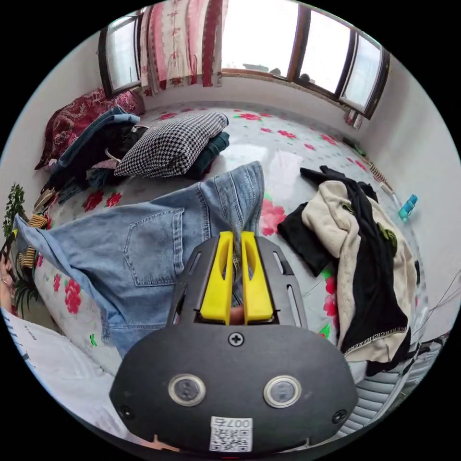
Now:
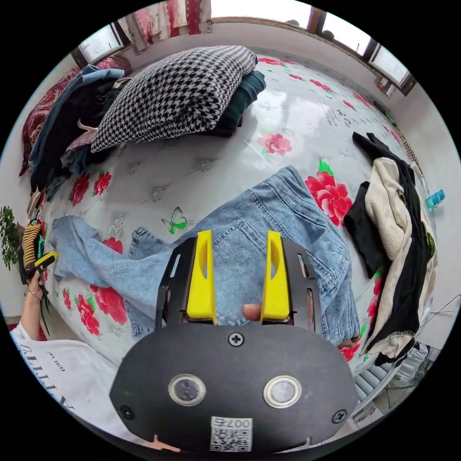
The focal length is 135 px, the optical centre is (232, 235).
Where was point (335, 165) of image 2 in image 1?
[276, 194]
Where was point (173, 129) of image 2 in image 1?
[165, 172]
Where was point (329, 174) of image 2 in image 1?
[269, 199]
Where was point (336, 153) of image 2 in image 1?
[279, 186]
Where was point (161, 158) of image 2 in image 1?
[156, 189]
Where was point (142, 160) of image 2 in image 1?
[145, 189]
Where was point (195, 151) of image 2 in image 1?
[178, 188]
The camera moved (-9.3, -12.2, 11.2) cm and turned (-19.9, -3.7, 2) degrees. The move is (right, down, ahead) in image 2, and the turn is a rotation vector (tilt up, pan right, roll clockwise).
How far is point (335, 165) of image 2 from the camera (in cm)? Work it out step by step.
Match in image 1: (276, 194)
Lens distortion: too large to triangulate
Estimated depth ≈ 26.8 cm
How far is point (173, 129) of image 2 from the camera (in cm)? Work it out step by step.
Match in image 1: (165, 172)
Lens distortion: too large to triangulate
Estimated depth ≈ 18.5 cm
